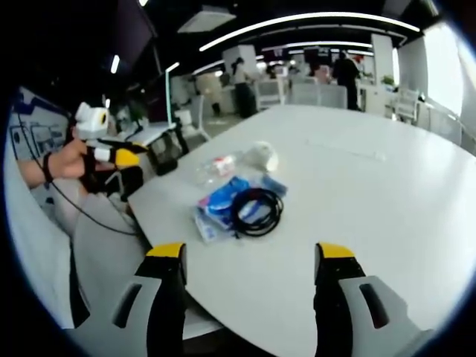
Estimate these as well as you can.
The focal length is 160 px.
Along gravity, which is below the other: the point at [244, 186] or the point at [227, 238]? the point at [227, 238]
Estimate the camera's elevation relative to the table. 25.8 centimetres
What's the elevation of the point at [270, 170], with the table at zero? 0.0 centimetres
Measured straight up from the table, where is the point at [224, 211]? 2.5 centimetres
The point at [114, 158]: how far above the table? 20.6 centimetres
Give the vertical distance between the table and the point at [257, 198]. 2.0 centimetres
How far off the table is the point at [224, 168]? 2.3 centimetres
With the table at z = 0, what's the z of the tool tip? 13.9 centimetres
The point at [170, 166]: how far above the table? 1.7 centimetres
